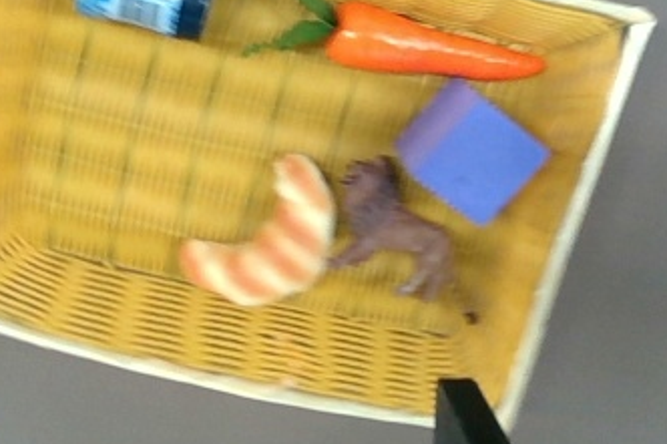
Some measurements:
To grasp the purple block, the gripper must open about 7.6cm.
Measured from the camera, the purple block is 46.5cm away.
